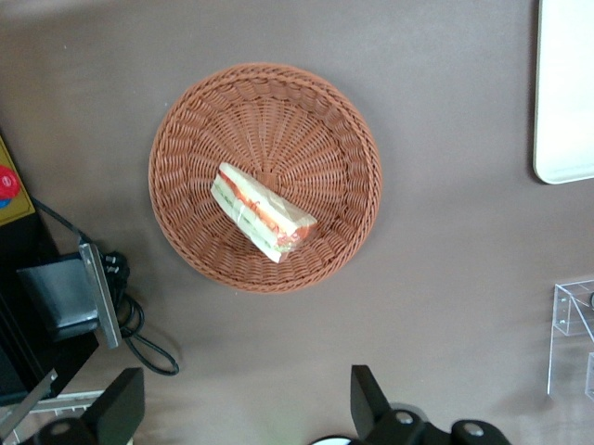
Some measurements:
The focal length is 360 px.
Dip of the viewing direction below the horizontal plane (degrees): 73
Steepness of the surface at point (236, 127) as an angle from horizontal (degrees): 7
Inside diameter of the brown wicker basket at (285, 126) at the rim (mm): 273
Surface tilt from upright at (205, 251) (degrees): 32
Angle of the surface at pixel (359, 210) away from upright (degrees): 22
